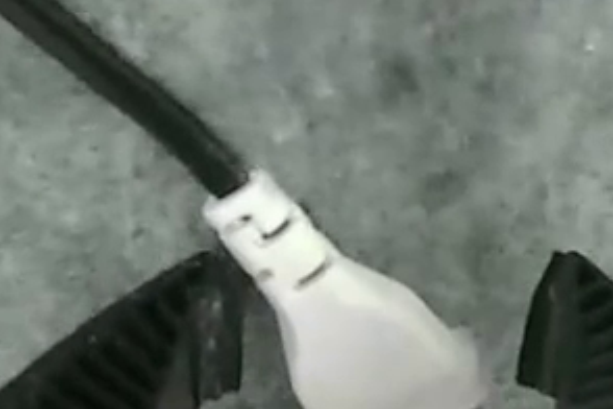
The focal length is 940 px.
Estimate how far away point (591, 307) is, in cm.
11.3
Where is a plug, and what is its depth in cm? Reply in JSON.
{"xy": [382, 372], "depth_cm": 12.1}
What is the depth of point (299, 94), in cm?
11.6
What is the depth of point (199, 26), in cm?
10.9
